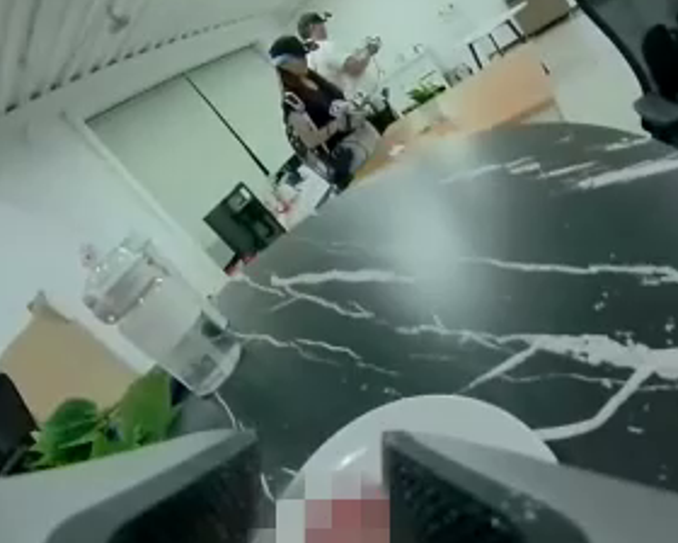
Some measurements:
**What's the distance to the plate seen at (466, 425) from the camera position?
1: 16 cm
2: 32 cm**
1

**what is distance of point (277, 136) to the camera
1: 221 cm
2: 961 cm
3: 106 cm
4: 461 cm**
4

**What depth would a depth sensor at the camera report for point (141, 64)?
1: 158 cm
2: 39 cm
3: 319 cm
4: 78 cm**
3

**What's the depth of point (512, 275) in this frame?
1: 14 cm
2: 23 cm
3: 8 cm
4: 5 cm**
2

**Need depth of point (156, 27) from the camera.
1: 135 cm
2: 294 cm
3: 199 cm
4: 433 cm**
2

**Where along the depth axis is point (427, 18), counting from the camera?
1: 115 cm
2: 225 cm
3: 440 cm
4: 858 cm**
3

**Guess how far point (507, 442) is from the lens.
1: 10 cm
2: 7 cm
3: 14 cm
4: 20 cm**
3

